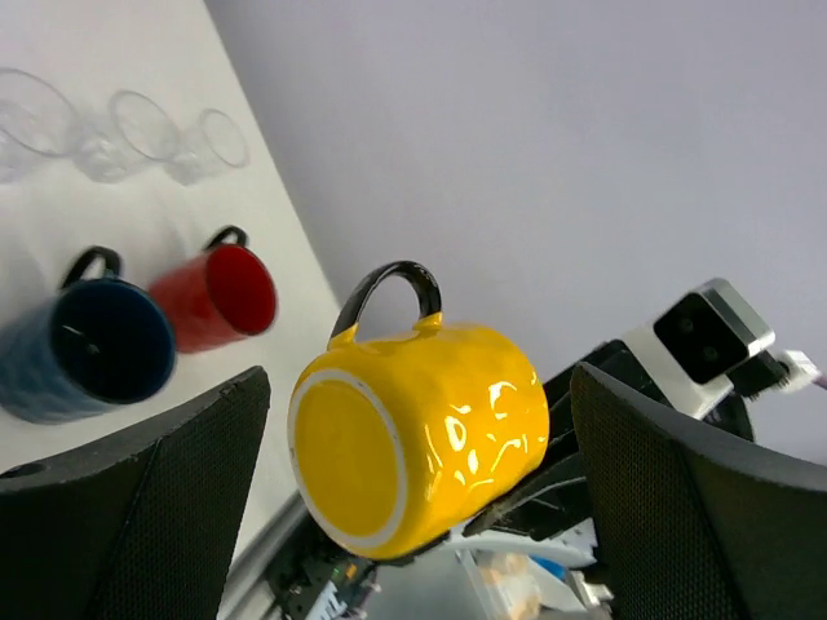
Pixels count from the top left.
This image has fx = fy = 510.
In a per-half count of items, which half's total, right or left, does the dark blue mug at column 87, row 354 not add to? Right.
From the camera's viewpoint, would 'go left of the dark blue mug at column 87, row 354' be a good hint for finding the orange-yellow mug at column 415, row 425? No.
Under the convention that brightness falls off with distance from the lens in a depth image, which object shows up more dimly, the orange-yellow mug at column 415, row 425 or the dark blue mug at column 87, row 354? The dark blue mug.
After a 180-degree roll of the camera about its lens axis, is the red mug at column 239, row 296 pictured to the right or left of the orange-yellow mug at column 415, row 425? Right.
After a top-bottom mirror of this image, would the red mug at column 239, row 296 sit in the left or right half? Left.
